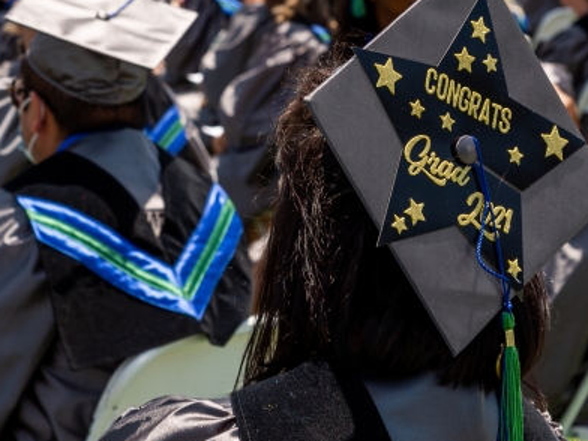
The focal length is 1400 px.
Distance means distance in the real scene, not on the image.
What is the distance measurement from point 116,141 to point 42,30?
0.92 feet

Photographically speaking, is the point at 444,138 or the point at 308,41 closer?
the point at 444,138

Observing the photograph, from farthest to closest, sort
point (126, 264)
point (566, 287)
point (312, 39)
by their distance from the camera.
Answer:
point (312, 39) → point (566, 287) → point (126, 264)

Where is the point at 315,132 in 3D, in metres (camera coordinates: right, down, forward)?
(0.02, -0.10, 1.59)

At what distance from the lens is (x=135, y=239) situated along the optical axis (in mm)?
2744

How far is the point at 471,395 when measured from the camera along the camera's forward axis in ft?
5.30

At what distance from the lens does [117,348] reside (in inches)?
104

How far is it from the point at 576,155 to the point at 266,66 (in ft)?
14.7

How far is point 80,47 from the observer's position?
9.66ft

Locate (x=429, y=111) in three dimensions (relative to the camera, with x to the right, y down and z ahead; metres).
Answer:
(0.14, -0.12, 1.49)

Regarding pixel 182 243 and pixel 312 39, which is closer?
pixel 182 243

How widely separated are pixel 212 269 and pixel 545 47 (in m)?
4.21

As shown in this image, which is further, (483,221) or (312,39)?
(312,39)

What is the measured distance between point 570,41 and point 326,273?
513 cm

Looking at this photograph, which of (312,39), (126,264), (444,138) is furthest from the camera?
(312,39)

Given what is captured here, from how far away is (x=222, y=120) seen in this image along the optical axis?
6.31 meters

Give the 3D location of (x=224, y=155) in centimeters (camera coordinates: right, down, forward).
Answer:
(-32, -30, 635)

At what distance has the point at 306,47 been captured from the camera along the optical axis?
19.5 ft

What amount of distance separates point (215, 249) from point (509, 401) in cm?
141

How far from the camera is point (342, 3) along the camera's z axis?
5237 millimetres

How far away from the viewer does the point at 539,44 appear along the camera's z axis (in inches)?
295

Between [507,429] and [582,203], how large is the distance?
28cm

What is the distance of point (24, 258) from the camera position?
103 inches
